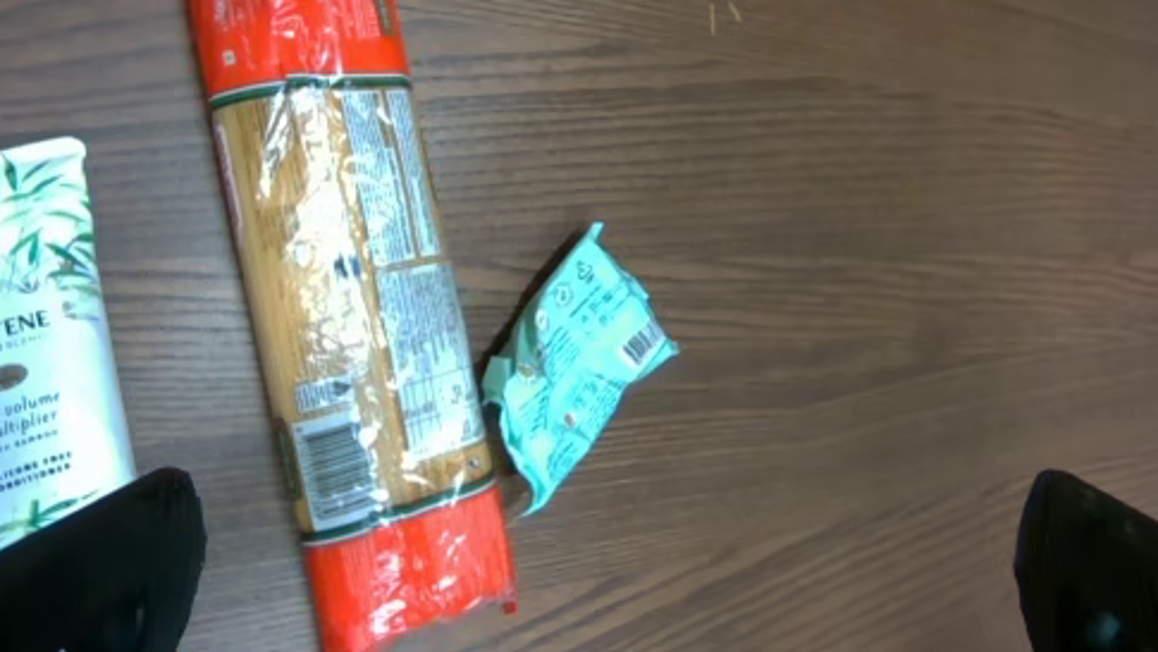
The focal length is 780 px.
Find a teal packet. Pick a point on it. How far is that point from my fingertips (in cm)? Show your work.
Where the fingertips would meet: pixel (588, 513), depth ≈ 9.5 cm
Teal packet: pixel (586, 345), depth ≈ 37.5 cm
Forward = object depth − fingertip depth = 37.5 − 9.5 = 28.0 cm
Right of the fingertips ≈ -0.4 cm
Down from the fingertips ≈ 1.8 cm
Distance = √(forward² + right² + down²) = √(28.0² + (-0.4)² + 1.8²) = 28.1 cm
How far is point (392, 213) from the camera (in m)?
0.329
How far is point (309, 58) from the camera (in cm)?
31.7
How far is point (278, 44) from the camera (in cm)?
31.4
